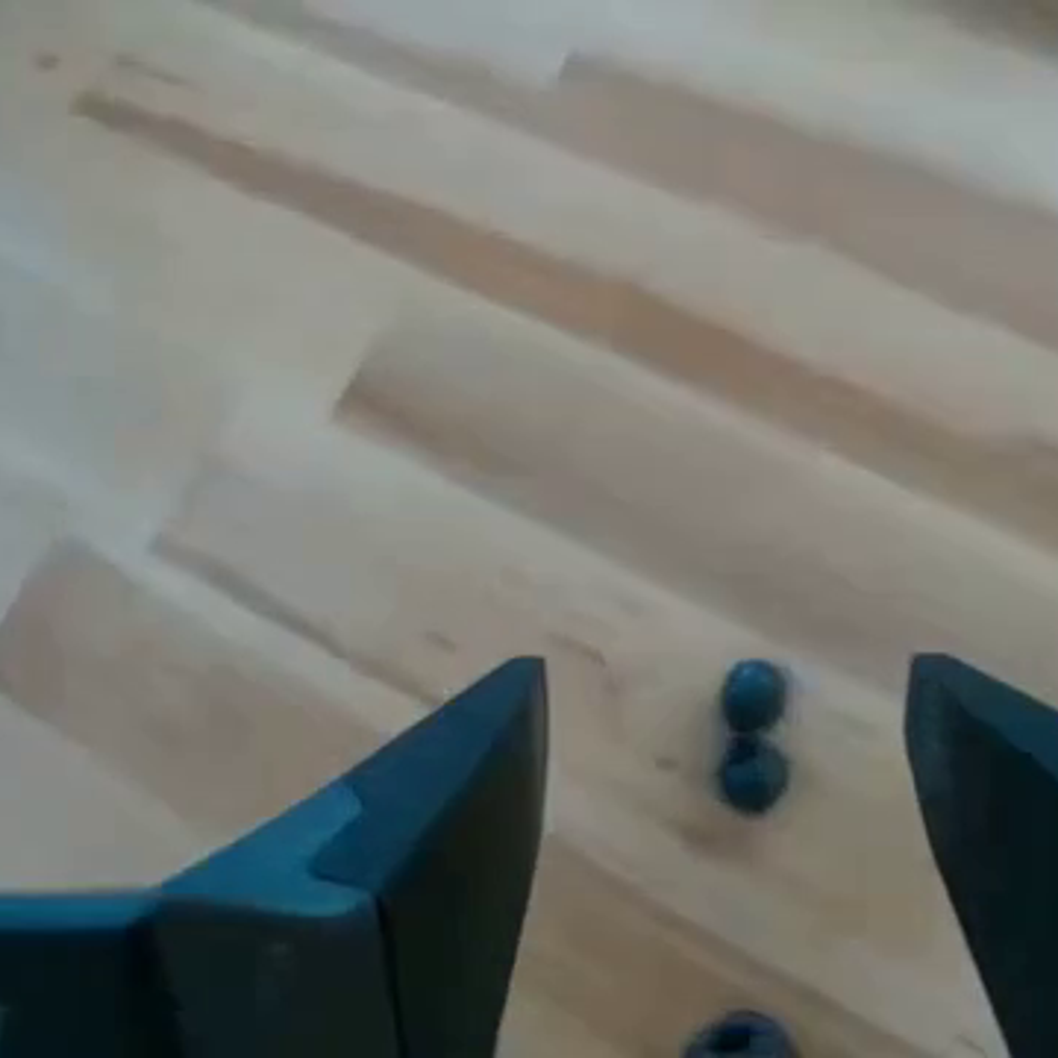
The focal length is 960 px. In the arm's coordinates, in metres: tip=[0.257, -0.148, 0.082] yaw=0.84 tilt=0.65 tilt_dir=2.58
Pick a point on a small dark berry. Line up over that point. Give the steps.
Small dark berry: pixel (753, 774)
Where the gripper would land: (756, 746)
Offset right in the image ≈ 0.000 m
Offset up in the image ≈ -0.006 m
Image right, in the arm's axes = (cos(yaw), sin(yaw)) = (cos(0.84), sin(0.84)) = (0.667, 0.745)
Image up, in the arm's axes = (-sin(yaw), cos(yaw)) = (-0.745, 0.667)
Move = offset right × image right + offset up × image up = 0.000 × (0.667, 0.745) + (-0.006) × (-0.745, 0.667) = (0.004, -0.004) m
Target = tip + move = (0.257, -0.148) + (0.004, -0.004) = (0.261, -0.152) m
Length of the move = √(0.004² + (-0.004)²) = 0.006 m
Lined up before the move (within 0.02 m)? 0.006 < 0.02, so yes
